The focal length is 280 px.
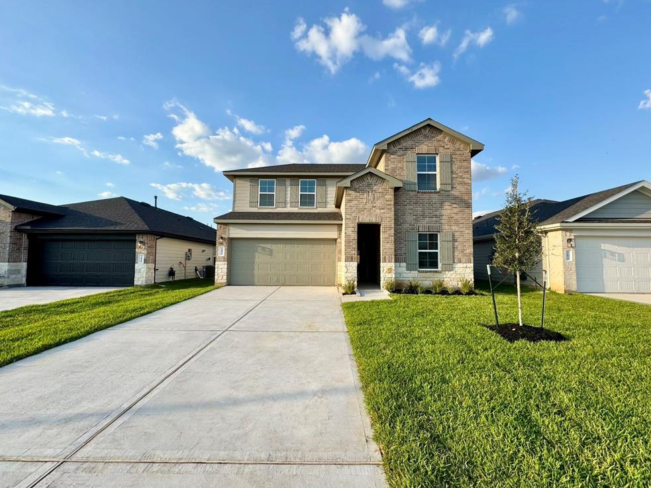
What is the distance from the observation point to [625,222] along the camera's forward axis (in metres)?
11.3

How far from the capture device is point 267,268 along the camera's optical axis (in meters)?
13.3

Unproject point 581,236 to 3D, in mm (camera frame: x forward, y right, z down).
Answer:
(11379, 10372, -324)

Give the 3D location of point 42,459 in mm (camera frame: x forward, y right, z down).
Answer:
(2286, -2357, 1793)

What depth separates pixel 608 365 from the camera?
12.8ft

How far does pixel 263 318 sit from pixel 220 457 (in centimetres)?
469

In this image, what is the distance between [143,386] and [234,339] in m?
1.92

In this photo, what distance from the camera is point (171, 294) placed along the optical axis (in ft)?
34.9

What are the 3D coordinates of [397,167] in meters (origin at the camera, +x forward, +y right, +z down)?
(11.89, 3.07, -3.24)

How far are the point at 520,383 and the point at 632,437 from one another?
100 cm

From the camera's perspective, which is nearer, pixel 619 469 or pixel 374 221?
pixel 619 469

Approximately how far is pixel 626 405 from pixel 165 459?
14.8 feet

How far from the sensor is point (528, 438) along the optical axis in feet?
7.98

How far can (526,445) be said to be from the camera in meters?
2.35

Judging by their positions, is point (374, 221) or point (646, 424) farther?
point (374, 221)

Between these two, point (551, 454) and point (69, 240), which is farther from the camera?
point (69, 240)

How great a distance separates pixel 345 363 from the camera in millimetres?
4228

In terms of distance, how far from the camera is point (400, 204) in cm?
1163

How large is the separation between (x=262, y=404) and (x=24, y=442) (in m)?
2.12

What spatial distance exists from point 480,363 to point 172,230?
54.4 ft

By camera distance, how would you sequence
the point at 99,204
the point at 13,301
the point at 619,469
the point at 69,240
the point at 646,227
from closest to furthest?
1. the point at 619,469
2. the point at 13,301
3. the point at 646,227
4. the point at 69,240
5. the point at 99,204

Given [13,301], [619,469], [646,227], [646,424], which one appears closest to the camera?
[619,469]

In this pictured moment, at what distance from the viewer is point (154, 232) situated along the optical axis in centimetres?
1341
